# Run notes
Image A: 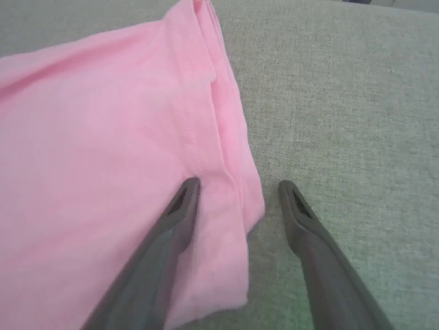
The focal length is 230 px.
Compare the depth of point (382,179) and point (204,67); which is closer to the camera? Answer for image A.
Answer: point (382,179)
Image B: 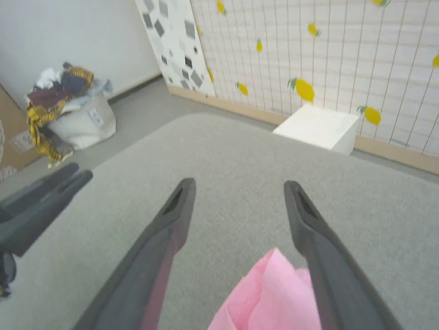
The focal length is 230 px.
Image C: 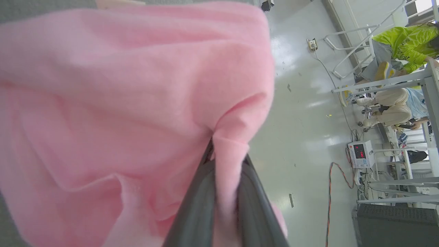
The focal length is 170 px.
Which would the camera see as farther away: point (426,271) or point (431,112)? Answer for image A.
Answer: point (431,112)
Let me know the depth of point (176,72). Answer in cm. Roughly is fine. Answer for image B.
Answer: 146
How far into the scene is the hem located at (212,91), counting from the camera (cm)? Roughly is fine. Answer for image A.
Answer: 12
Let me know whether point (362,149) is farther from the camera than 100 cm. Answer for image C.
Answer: yes
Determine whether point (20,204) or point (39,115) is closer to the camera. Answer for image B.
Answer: point (20,204)
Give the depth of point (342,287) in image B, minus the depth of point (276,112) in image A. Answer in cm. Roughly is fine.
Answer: -5
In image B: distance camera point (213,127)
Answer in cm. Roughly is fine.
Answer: 52
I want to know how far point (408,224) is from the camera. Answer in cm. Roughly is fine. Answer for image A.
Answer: 9
